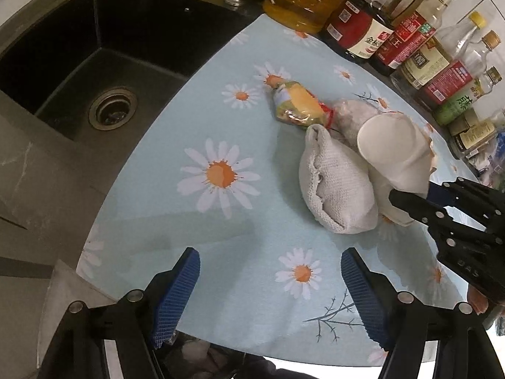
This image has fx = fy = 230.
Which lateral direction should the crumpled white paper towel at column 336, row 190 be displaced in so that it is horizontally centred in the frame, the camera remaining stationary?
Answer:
Left
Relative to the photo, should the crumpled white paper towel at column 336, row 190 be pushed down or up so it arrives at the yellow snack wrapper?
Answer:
Up
